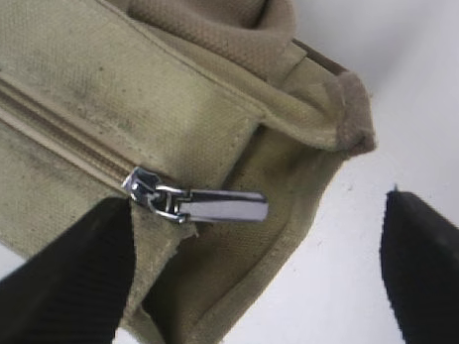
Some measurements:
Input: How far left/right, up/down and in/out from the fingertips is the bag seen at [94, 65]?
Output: 4.9 centimeters left; 3.0 centimeters up; 4.6 centimeters forward
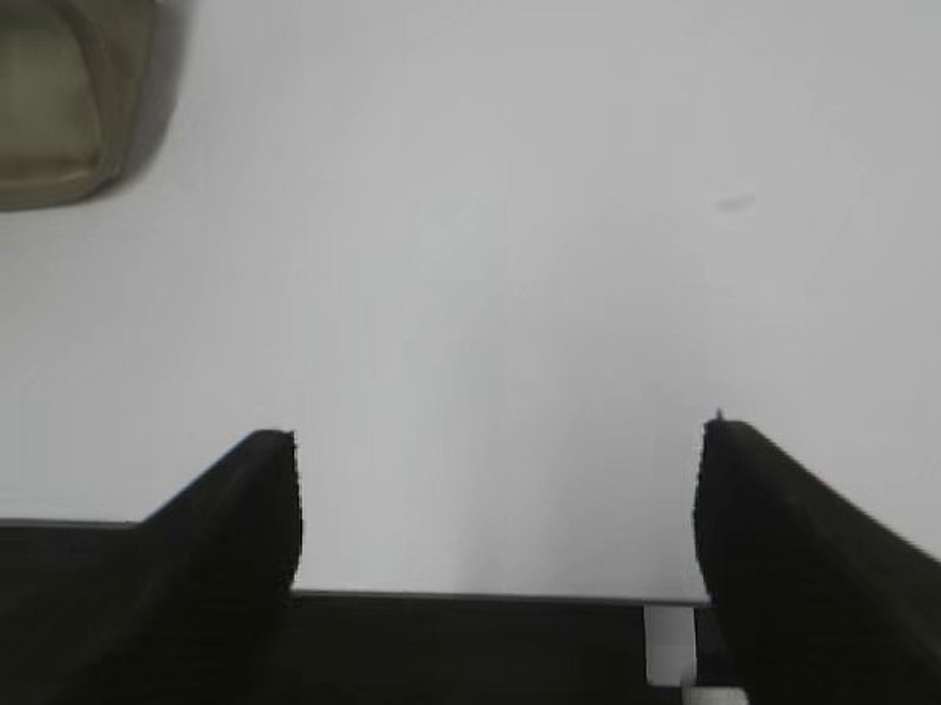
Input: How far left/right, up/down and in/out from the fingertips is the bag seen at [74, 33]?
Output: 18.1 centimeters left; 4.9 centimeters up; 26.9 centimeters forward
